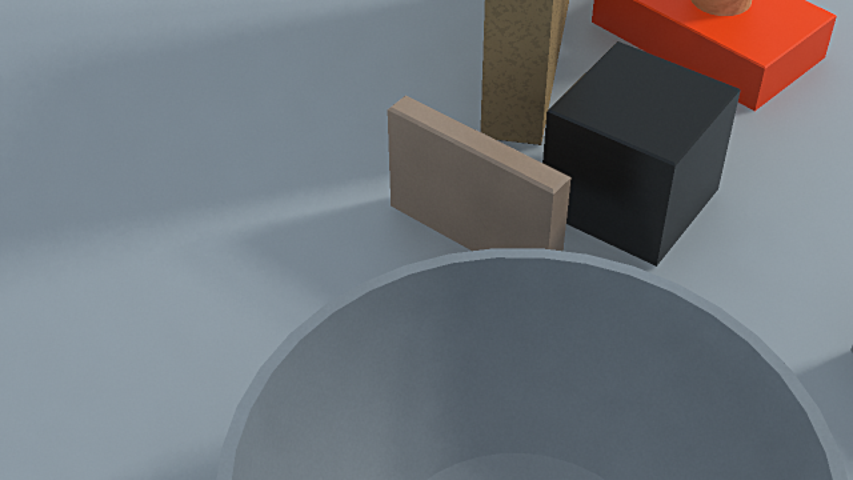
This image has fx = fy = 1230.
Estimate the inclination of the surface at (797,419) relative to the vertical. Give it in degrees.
Around 14°.
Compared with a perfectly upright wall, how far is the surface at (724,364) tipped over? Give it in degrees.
Around 16°.
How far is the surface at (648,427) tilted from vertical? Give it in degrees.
Around 42°.
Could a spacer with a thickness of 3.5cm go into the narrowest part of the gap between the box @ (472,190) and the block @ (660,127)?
No.
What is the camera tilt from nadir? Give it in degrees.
Around 45°.
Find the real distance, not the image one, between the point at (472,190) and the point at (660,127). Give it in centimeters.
Around 5.3cm.
